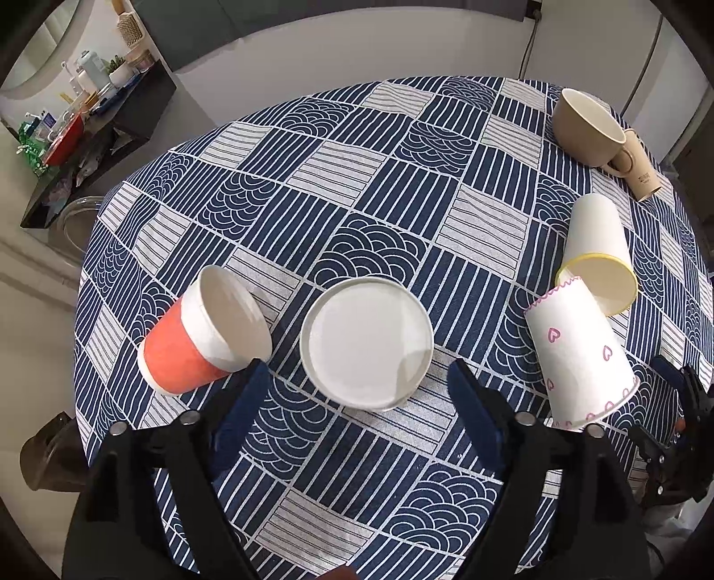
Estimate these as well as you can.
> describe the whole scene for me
A dark gripper reaches over a table with a navy and white patterned cloth. A round white plate is in the middle, with an orange and white cup to its left and more cups and a mug to its right. A cluttered dark shelf is in the background at the upper left.
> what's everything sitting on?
A table with a patterned cloth
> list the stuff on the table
A white plate, an orange and white cup, a white cup with a yellow rim, a white cup with pink hearts, a beige mug and a tan cylindrical item.
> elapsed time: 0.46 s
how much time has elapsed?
0.46 s have elapsed.
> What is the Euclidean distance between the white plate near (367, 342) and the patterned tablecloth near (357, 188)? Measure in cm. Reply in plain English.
The real-world distance between the white plate near (367, 342) and the patterned tablecloth near (357, 188) is approximately 17.5 cm.
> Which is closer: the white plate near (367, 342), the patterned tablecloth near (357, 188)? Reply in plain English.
Between the white plate near (367, 342) and the patterned tablecloth near (357, 188), the one closer to the camera is the white plate.
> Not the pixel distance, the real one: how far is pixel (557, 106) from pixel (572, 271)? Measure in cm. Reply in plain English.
The 3D distance between pixel (557, 106) and pixel (572, 271) comes to 23.0 cm.
